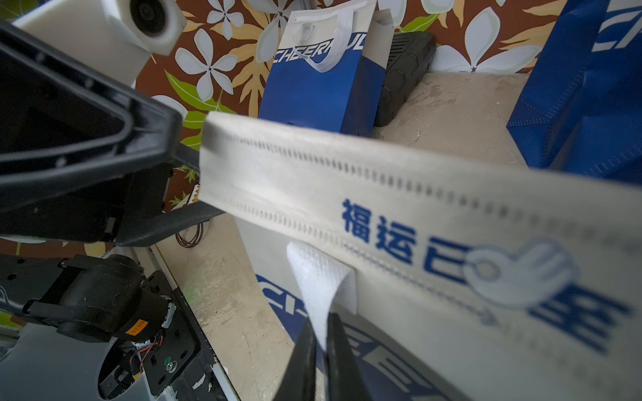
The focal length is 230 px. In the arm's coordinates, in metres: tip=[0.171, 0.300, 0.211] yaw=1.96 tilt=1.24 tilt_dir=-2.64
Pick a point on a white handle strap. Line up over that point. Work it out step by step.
White handle strap: pixel (326, 64)
Spot straight below the gripper: (321, 328)
Offset right in the image: about 0.001 m
Offset up in the image: about 0.363 m
Image right, in the arm's axes = (cos(yaw), sin(yaw)) = (cos(1.96), sin(1.96)) = (-0.379, 0.925)
Image up, in the arm's axes = (-sin(yaw), cos(yaw)) = (-0.925, -0.379)
Move = offset right * image right + offset up * image up = 0.001 * (-0.379, 0.925) + 0.363 * (-0.925, -0.379) = (-0.336, -0.137) m
Target = tip + move = (0.171, 0.300) + (-0.336, -0.137) = (-0.165, 0.163) m
Distance to move = sqrt((-0.336)^2 + (-0.137)^2) = 0.363 m
Lined up to begin with (within 0.02 m)? 0.363 >= 0.02, so no
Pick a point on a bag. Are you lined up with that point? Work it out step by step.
Bag: pixel (324, 84)
Spot straight below the gripper: (321, 328)
Offset right in the image: about -0.009 m
Offset up in the image: about 0.350 m
Image right, in the arm's axes = (cos(yaw), sin(yaw)) = (cos(1.96), sin(1.96)) = (-0.379, 0.925)
Image up, in the arm's axes = (-sin(yaw), cos(yaw)) = (-0.925, -0.379)
Move = offset right * image right + offset up * image up = -0.009 * (-0.379, 0.925) + 0.350 * (-0.925, -0.379) = (-0.320, -0.141) m
Target = tip + move = (0.171, 0.300) + (-0.320, -0.141) = (-0.149, 0.159) m
Distance to move = sqrt((-0.320)^2 + (-0.141)^2) = 0.350 m
Lined up (within 0.02 m)? 0.350 >= 0.02, so no
